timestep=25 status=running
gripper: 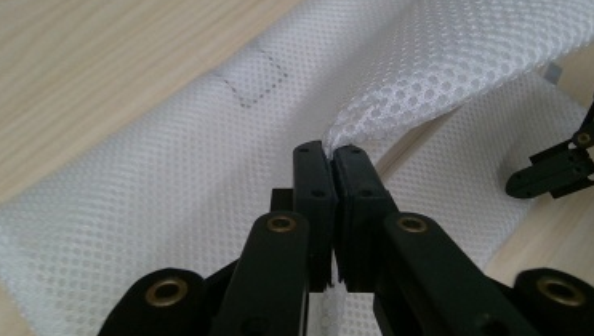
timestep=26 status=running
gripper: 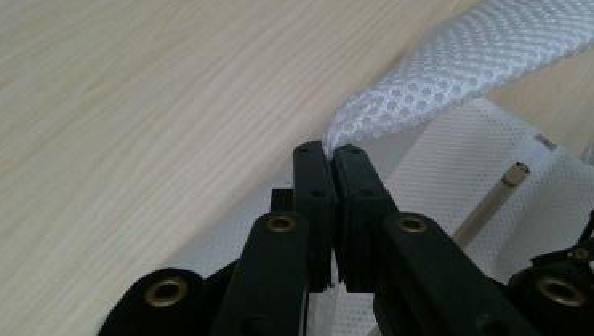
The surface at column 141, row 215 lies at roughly 24.5cm from the camera.
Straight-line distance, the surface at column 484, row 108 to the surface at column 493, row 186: 6.6cm.
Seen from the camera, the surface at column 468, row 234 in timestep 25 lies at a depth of 19.5cm.
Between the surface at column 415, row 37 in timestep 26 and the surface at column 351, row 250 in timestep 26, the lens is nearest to the surface at column 351, row 250 in timestep 26.
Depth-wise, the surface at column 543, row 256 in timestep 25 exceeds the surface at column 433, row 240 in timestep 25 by 13.0cm.
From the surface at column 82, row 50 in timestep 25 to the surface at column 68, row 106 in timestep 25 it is 4.0cm.
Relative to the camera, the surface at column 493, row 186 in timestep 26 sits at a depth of 25.0cm.
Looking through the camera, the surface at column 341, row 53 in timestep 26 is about 29.6cm away.
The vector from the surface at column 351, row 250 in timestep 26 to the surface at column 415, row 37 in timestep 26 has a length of 27.3cm.
